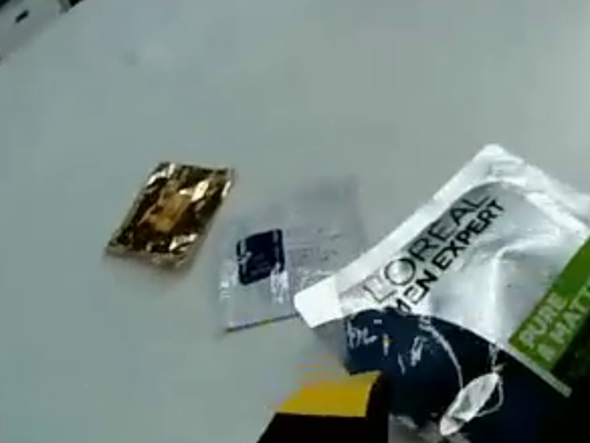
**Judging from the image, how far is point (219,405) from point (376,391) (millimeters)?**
70 mm.

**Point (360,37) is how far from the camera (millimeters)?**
287 mm.

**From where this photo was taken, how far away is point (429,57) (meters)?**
0.248 m.

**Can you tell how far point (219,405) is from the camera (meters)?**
0.148 m.

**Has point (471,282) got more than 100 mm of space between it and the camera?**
Yes.

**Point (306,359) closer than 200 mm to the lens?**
Yes.

